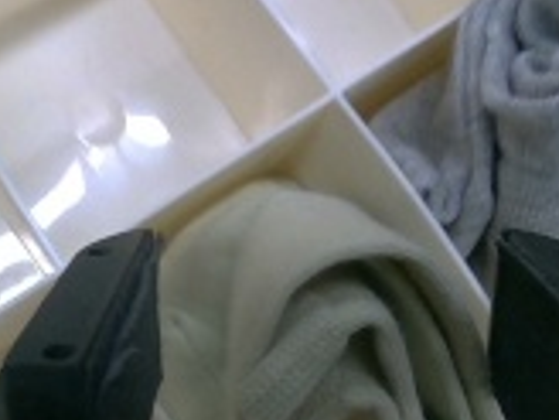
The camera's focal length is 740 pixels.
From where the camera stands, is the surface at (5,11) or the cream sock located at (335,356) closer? The cream sock located at (335,356)
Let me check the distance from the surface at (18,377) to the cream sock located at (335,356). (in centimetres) 4.5 centimeters
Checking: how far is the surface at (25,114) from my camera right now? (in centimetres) 16.6 centimeters
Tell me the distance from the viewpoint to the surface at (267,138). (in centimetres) 13.0 centimeters
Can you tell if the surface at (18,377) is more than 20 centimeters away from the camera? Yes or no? No
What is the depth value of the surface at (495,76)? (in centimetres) 13.0 centimeters
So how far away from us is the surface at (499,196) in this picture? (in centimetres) 13.0 centimeters
